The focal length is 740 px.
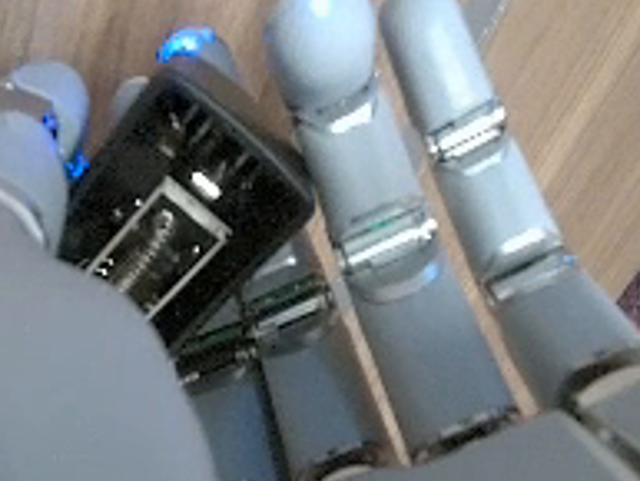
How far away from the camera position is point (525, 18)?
0.254 m

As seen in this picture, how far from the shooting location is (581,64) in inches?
11.52

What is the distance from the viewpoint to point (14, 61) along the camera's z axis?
0.495 ft

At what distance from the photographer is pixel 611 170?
0.364 meters

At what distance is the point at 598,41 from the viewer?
0.291 m

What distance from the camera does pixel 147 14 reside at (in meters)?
0.165
